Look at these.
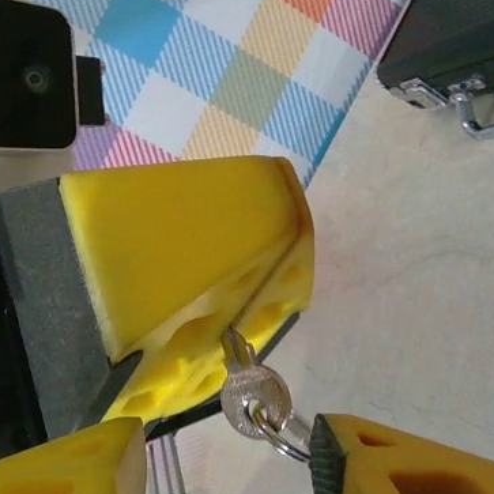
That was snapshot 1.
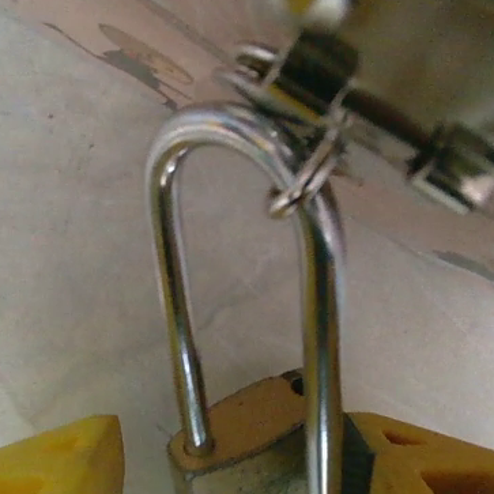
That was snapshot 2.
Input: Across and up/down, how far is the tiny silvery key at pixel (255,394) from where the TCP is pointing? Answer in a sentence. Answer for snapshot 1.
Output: Translate 5 millimeters to the right and 6 millimeters up.
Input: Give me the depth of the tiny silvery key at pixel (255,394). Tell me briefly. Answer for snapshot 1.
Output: Roughly 96 millimeters.
